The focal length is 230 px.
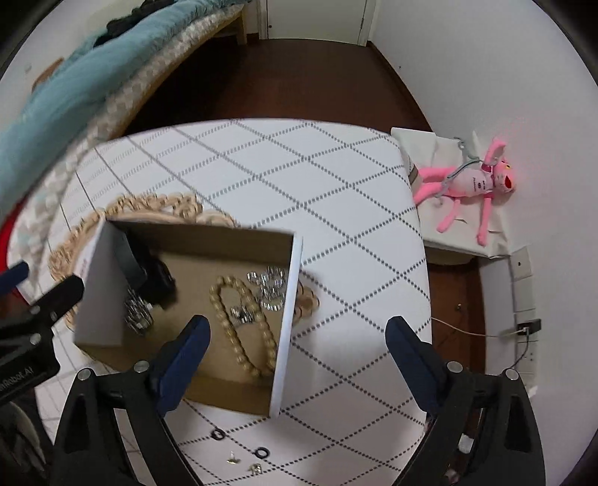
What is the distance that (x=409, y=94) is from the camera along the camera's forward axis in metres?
0.920

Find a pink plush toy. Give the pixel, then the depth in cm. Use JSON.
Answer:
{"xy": [471, 183], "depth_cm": 49.2}

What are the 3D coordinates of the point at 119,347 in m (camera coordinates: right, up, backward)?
(-0.180, -0.095, -0.171)

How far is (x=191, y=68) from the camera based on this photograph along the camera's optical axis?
1100 mm

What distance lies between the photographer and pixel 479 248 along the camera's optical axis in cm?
50.2

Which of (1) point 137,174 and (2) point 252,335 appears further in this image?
(1) point 137,174

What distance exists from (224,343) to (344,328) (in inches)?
4.31

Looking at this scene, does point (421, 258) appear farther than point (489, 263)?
No

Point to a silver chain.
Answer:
[271,288]

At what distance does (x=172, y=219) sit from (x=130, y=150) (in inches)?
7.01

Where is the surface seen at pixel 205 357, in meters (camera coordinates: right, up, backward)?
(-0.083, -0.095, -0.186)

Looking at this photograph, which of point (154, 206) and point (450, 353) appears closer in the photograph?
point (154, 206)

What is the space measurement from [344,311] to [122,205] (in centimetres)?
29.6

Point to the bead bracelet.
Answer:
(239,329)

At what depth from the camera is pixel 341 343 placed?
0.643 ft

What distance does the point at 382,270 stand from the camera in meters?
0.219

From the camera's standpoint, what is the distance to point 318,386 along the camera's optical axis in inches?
7.18

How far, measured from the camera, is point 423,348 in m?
0.076

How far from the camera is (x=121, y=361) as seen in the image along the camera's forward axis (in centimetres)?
13.7

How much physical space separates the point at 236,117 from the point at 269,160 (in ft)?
2.788
